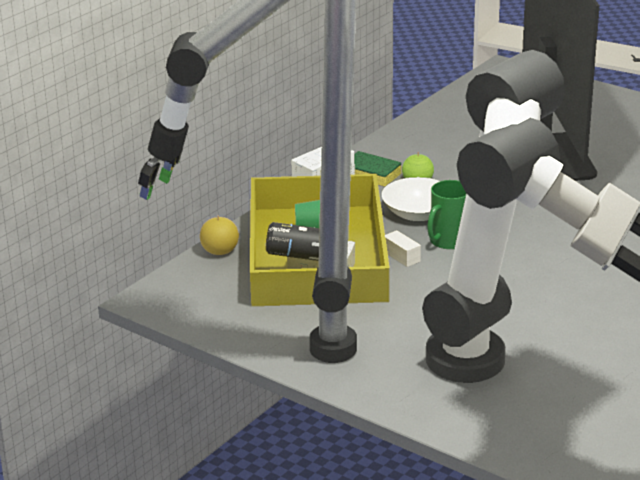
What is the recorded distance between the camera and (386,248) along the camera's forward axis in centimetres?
293.9

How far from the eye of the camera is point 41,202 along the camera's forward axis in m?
3.190

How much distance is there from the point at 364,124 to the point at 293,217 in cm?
98.0

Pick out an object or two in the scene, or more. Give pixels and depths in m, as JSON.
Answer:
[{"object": "bowl", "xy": [409, 198], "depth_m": 3.247}, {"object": "monitor", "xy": [575, 59], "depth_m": 3.118}]

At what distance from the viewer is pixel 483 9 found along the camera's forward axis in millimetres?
4350

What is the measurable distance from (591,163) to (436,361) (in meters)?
0.873

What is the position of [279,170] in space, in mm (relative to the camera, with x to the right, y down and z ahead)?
(-101, -174, 3864)

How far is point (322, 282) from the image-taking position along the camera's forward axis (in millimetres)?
2665

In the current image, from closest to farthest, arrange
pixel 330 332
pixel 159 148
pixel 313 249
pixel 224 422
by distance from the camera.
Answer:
pixel 159 148, pixel 330 332, pixel 313 249, pixel 224 422

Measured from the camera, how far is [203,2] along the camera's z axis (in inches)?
135.04

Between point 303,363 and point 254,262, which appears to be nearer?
point 303,363

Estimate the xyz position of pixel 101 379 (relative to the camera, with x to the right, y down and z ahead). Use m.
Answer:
(-0.498, 0.318, 3.524)

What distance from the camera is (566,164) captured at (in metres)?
3.369

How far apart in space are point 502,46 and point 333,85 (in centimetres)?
193.1

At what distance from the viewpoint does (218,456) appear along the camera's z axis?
397.3 centimetres

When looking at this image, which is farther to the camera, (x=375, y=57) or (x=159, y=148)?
(x=375, y=57)

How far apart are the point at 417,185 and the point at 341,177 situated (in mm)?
701

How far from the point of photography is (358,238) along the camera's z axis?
3.119 metres
